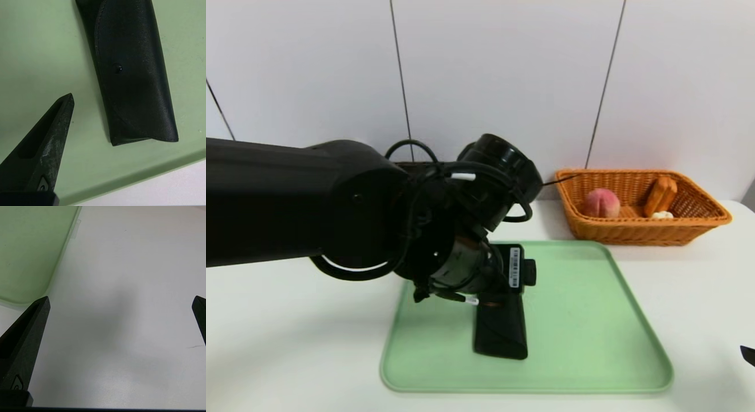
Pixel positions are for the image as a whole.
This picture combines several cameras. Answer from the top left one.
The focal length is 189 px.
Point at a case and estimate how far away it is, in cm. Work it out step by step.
Location: (132, 73)
Opposite edges: (97, 77), (164, 62)
Size in pixels = √((164 − 97)² + (77 − 62)²) = 69 px
Actual size ≈ 6.8 cm
Depth = focal length × actual size ÷ size in pixels = 189 × 6.8 ÷ 69 = 18.6 cm
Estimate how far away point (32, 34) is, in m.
0.19
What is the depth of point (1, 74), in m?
0.18
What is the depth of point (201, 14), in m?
0.23
